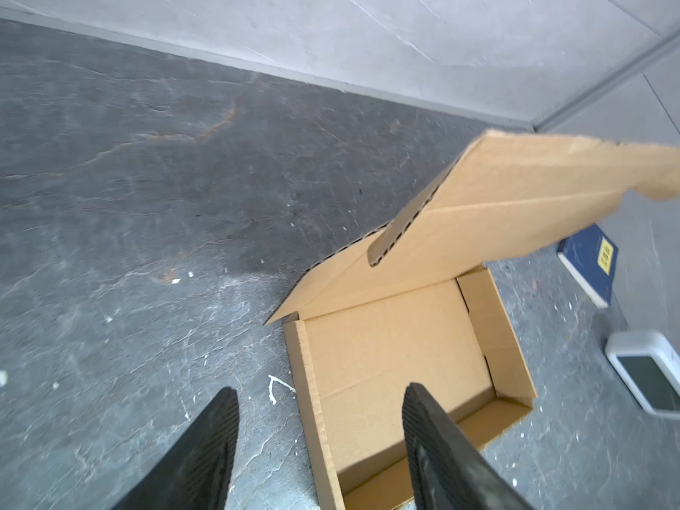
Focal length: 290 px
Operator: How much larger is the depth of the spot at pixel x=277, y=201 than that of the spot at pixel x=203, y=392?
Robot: around 0.088 m
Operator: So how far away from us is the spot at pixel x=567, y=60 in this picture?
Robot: around 0.577 m
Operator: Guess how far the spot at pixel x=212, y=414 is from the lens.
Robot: around 0.081 m
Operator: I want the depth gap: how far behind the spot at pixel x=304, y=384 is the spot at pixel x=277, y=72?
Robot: around 0.143 m
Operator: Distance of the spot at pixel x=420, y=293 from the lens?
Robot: around 0.402 m
